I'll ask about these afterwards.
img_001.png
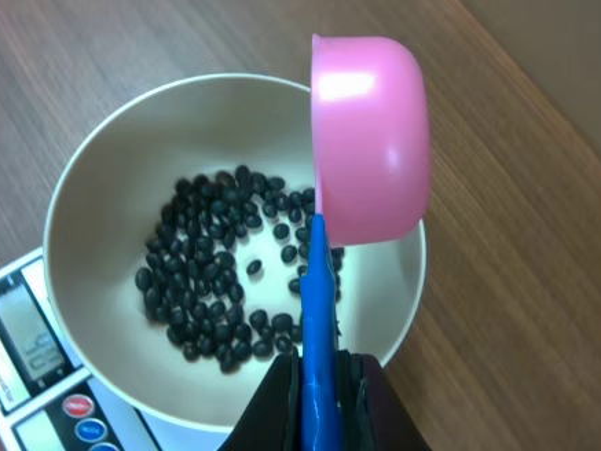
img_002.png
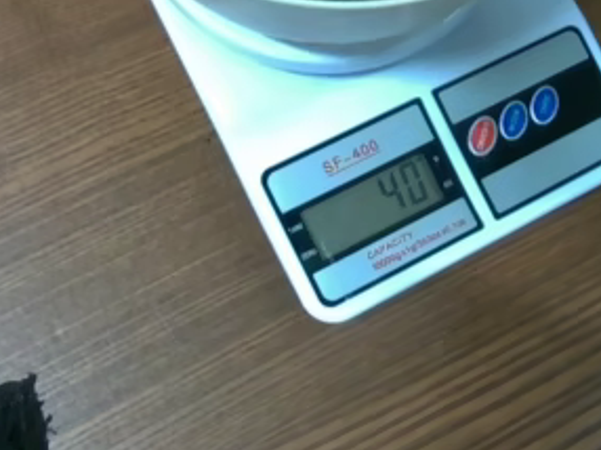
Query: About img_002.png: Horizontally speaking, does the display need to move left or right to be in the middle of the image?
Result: left
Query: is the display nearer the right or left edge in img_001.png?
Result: left
